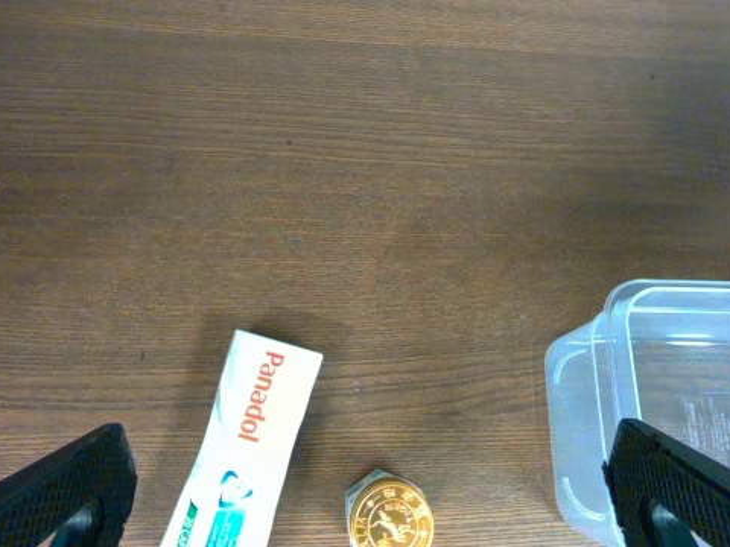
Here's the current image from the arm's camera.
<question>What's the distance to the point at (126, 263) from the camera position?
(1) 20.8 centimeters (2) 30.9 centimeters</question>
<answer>2</answer>
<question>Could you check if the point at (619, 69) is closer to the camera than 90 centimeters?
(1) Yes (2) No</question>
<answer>1</answer>
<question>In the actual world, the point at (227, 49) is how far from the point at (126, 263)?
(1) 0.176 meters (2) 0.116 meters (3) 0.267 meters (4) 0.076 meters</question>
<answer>1</answer>
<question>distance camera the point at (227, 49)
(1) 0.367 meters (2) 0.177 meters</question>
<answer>1</answer>
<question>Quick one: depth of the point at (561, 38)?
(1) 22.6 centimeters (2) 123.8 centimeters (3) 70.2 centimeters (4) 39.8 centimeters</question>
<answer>4</answer>
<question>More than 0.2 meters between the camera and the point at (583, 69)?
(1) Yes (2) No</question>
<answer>1</answer>
